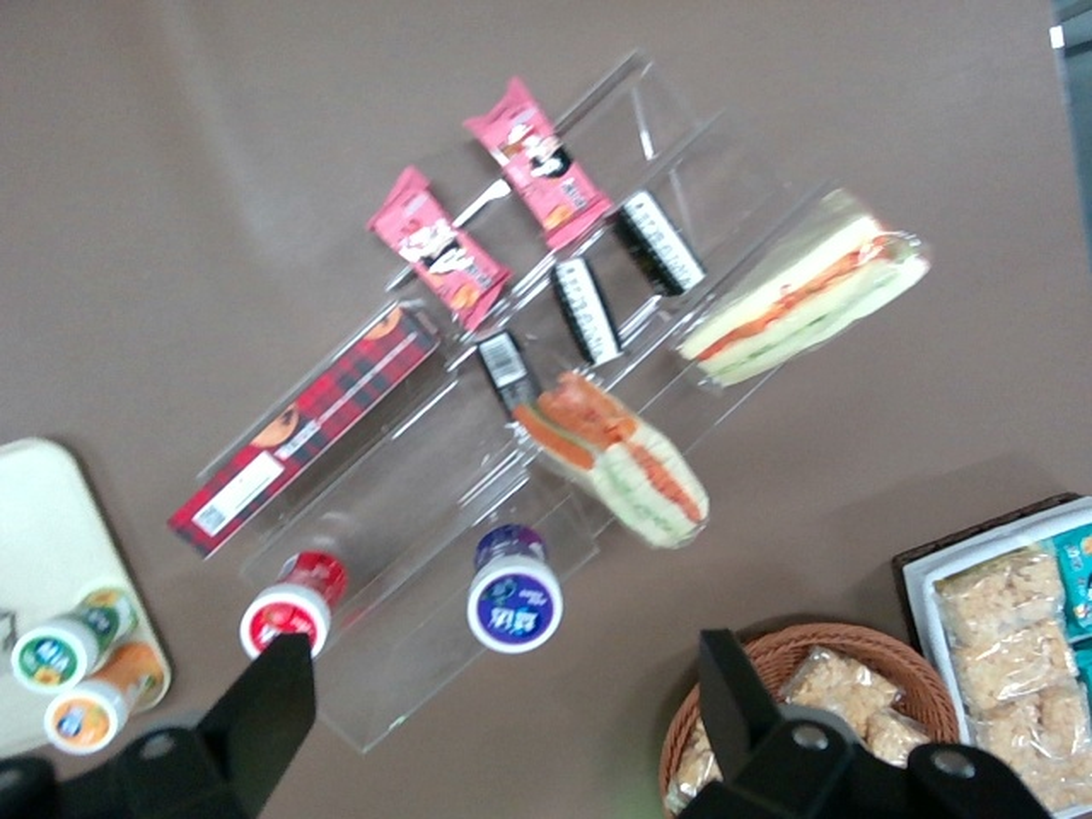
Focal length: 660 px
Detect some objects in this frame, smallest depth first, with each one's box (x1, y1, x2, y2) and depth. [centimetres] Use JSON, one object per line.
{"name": "wrapped sandwich", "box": [679, 189, 928, 386], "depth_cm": 35.9}
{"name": "wrapped sandwich", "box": [512, 372, 708, 548], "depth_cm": 36.9}
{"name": "blue-lidded white bottle", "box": [468, 524, 563, 653], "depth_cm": 38.3}
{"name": "red plaid box", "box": [169, 305, 440, 556], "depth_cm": 47.0}
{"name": "pink snack packet", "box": [464, 77, 611, 249], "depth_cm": 50.0}
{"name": "pink snack packet", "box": [367, 167, 512, 331], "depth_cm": 50.1}
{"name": "green-labeled white bottle", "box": [12, 589, 138, 694], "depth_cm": 51.0}
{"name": "orange-labeled white bottle", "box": [44, 642, 166, 756], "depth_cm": 51.3}
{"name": "white plastic tray", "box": [0, 439, 171, 756], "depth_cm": 58.0}
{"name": "brown wicker basket", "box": [659, 623, 959, 800], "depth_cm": 59.5}
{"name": "clear plastic tray", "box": [242, 55, 792, 752], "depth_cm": 59.6}
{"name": "white plastic tray", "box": [903, 498, 1092, 819], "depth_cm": 61.8}

